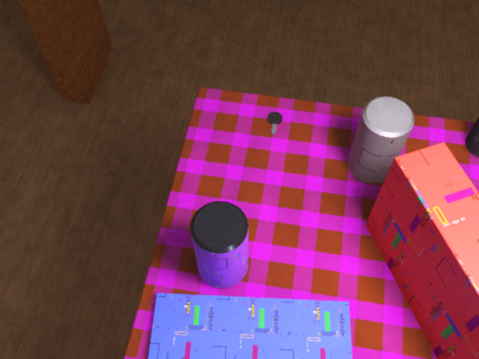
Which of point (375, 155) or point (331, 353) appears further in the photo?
point (375, 155)

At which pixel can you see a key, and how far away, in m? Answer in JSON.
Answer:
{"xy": [274, 120], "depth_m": 0.829}

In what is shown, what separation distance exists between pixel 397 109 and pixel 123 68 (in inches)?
63.72

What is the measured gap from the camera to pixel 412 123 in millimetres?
679

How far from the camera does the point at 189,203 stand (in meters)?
0.76

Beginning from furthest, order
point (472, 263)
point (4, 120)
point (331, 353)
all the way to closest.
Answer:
point (4, 120), point (331, 353), point (472, 263)

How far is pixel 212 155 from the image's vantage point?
2.622ft

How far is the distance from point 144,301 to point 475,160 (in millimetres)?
518

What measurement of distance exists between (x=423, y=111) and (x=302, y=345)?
1553 mm

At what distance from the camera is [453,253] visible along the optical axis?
53.4 cm

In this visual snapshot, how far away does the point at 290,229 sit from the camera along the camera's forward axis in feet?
2.41

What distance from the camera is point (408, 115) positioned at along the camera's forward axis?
2.238 feet

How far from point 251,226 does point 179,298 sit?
0.14 metres

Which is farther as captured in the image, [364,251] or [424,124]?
[424,124]

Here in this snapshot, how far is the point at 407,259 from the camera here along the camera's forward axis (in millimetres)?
641

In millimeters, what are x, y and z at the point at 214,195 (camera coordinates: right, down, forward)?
(-36, 23, 764)

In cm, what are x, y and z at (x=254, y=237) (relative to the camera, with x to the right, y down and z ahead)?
(2.0, 7.9, 72.9)

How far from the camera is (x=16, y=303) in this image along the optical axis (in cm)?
162.7
